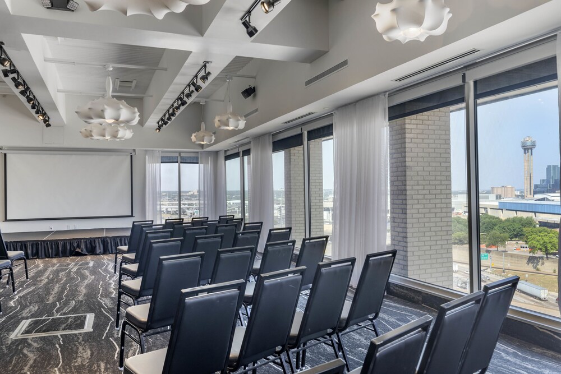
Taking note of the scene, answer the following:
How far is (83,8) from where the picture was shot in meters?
3.79

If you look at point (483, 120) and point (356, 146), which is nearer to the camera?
point (483, 120)

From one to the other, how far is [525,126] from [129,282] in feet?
13.7

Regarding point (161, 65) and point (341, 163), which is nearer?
point (341, 163)

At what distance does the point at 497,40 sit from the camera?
321 centimetres

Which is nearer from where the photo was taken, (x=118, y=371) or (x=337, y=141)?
(x=118, y=371)

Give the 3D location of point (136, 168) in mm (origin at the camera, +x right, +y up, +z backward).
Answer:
(-4278, 548, -11383)

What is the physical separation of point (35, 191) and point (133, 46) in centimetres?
611

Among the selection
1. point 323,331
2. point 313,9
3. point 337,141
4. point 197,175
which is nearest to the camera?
point 323,331

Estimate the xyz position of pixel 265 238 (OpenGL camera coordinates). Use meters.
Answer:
(-0.34, -1.12, -8.44)

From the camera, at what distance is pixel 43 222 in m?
10.5

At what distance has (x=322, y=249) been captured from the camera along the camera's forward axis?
3.99 metres

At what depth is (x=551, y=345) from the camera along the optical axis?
321 cm

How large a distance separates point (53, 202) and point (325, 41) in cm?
902

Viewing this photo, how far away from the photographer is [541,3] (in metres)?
2.59

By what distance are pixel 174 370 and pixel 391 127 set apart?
4318mm

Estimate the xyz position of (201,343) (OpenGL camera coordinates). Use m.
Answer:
(-0.41, -0.82, -2.02)

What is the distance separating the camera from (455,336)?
171 cm

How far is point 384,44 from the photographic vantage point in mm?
4012

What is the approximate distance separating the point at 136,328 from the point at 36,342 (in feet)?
4.70

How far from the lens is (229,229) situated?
536 cm

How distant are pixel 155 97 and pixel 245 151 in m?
2.95

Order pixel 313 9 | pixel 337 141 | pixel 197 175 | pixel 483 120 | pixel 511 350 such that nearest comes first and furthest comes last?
1. pixel 511 350
2. pixel 483 120
3. pixel 313 9
4. pixel 337 141
5. pixel 197 175
